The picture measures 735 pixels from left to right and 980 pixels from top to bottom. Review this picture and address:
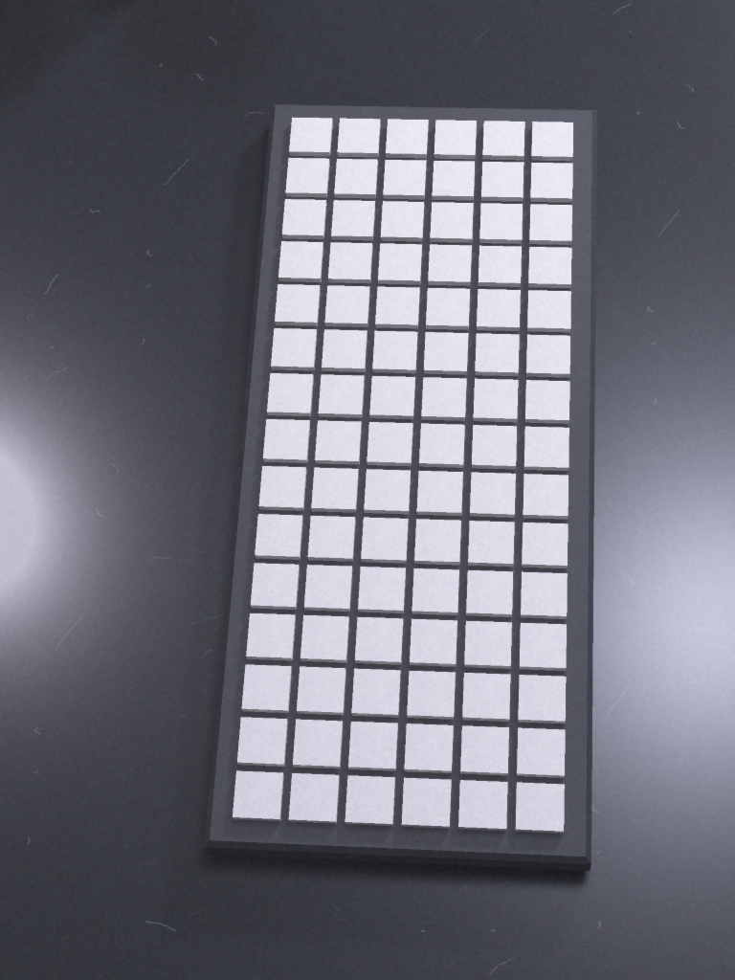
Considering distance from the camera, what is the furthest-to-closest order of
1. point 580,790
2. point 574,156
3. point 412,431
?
1. point 574,156
2. point 412,431
3. point 580,790

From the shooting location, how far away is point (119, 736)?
668 mm

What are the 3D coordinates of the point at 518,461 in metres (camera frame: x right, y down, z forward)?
(0.055, -0.010, 0.688)

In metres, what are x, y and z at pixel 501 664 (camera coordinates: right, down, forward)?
(0.046, 0.060, 0.654)

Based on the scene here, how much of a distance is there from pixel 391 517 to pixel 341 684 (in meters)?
0.07

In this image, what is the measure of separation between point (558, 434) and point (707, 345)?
76 mm

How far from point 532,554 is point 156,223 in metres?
0.21

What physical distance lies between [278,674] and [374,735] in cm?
4.0

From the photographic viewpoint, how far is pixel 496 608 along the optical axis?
662mm

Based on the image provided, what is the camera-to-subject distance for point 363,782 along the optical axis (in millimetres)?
640

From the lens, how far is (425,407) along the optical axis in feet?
2.28

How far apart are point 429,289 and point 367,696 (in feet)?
0.53

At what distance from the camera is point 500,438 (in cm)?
68.9

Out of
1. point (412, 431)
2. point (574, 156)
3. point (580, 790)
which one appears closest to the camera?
point (580, 790)

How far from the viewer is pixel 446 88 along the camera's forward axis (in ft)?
2.54

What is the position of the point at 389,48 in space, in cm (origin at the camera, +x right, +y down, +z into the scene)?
(0.9, -18.3, 78.2)

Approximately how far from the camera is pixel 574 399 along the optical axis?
0.70 m

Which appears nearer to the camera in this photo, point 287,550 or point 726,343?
point 287,550

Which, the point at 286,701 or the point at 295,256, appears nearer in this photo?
the point at 286,701

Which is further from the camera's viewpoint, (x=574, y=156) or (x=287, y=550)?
(x=574, y=156)

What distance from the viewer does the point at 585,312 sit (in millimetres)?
712

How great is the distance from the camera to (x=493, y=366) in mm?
701

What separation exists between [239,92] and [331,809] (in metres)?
0.31
